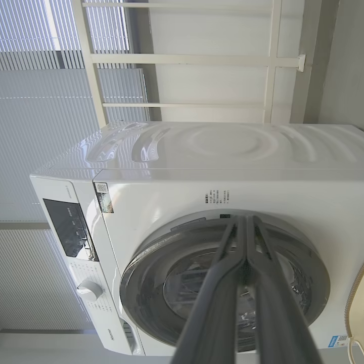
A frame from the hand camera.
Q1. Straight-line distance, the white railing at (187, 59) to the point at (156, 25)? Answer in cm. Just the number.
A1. 22.0

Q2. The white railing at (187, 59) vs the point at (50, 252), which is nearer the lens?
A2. white railing at (187, 59)

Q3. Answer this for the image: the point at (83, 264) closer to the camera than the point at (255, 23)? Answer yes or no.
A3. Yes

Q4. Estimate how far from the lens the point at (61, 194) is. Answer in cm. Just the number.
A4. 51.6

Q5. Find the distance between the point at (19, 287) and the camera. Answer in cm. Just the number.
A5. 223.9

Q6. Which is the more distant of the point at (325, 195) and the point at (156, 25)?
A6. point at (156, 25)

